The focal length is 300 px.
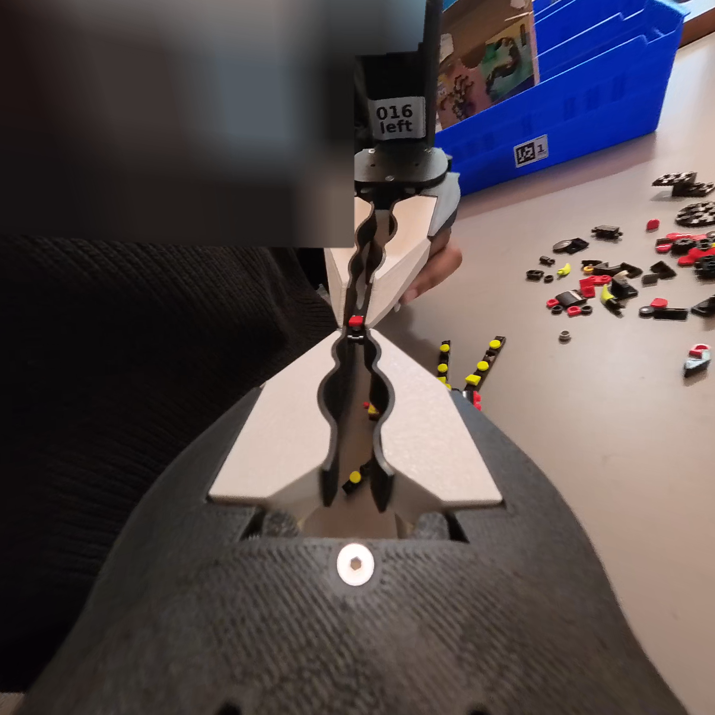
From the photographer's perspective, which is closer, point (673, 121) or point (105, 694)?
point (105, 694)

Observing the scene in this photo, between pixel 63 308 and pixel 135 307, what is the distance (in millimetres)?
31

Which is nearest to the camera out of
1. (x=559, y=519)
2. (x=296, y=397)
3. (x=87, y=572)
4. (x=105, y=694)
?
(x=105, y=694)

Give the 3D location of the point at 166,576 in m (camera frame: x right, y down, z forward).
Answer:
(-0.033, 0.038, 0.052)

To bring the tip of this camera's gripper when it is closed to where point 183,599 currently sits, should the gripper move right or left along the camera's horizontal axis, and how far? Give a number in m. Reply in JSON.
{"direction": "left", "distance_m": 0.027}

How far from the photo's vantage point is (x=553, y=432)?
18.7 cm

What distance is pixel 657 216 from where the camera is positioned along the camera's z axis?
0.272m

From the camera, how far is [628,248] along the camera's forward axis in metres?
0.261

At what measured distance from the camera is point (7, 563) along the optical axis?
0.439 ft

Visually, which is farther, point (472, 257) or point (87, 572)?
point (472, 257)

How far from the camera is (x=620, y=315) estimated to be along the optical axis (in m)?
0.220

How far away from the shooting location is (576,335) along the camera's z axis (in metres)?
0.227

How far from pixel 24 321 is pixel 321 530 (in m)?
0.204

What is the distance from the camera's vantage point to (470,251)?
0.373 metres

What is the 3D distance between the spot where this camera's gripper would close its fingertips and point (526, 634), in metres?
0.125

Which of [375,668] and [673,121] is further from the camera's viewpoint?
[673,121]

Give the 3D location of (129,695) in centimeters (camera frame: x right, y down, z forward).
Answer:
(-2.9, 4.2, 3.8)

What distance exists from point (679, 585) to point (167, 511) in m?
0.194

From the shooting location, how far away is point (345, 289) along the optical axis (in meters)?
0.161

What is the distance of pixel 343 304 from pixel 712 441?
19.8 cm

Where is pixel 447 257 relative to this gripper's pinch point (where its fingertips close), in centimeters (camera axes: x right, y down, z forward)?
(6.3, -5.6, 5.9)

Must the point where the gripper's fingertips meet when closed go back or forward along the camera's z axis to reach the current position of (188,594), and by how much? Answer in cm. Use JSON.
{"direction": "back", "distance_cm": 10.6}

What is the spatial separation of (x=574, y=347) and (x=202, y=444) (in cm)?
24.7

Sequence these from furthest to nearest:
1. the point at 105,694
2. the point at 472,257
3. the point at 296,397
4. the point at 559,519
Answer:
the point at 472,257, the point at 296,397, the point at 559,519, the point at 105,694

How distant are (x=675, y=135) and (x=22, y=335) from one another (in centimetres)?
61.0

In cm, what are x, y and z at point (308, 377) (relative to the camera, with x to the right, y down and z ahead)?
(-1.6, 0.6, 9.9)

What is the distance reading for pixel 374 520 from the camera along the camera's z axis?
20.0 cm
